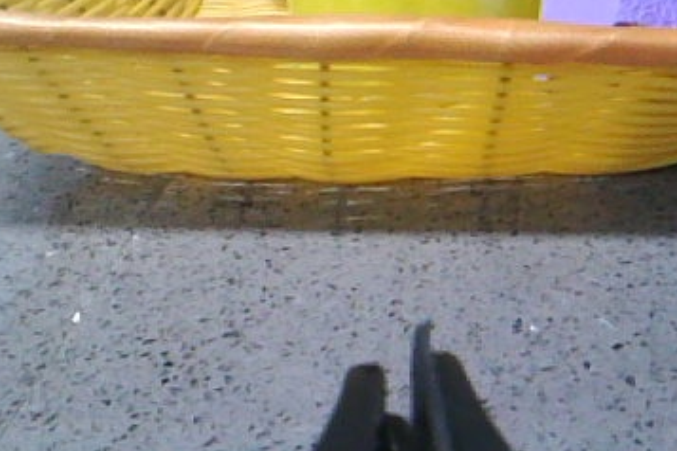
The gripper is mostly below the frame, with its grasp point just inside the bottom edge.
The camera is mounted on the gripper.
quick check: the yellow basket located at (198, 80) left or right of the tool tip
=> Left.
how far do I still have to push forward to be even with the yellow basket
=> Approx. 0.146 metres.
